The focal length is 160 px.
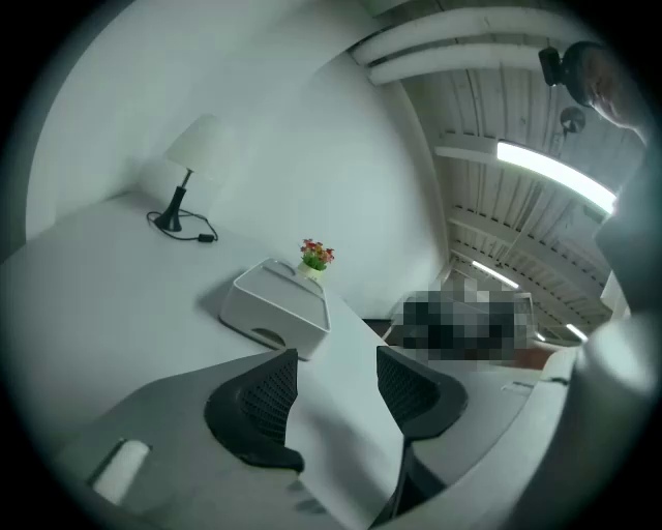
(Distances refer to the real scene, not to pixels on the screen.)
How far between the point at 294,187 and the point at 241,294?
0.90 meters

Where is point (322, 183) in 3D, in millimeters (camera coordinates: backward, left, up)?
(-1034, 88, 588)

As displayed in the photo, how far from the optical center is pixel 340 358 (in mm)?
344

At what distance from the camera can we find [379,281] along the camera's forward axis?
2263mm

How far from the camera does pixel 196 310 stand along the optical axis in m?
0.22

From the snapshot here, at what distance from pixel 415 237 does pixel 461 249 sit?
226.0cm

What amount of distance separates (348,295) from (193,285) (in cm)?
184.0

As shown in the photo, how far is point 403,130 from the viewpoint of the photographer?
1198mm

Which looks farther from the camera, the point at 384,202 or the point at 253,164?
the point at 384,202

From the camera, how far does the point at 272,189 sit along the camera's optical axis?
0.84 metres

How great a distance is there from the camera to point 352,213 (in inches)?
52.90

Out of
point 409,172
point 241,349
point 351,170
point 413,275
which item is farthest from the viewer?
point 413,275

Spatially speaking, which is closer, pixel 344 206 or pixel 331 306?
pixel 331 306

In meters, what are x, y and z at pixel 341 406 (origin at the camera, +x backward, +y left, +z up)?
(-0.216, -0.013, -0.244)

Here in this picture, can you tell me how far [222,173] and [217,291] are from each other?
625 mm

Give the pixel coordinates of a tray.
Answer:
(277, 306)

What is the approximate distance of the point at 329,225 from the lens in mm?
1267

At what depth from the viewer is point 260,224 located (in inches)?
34.61
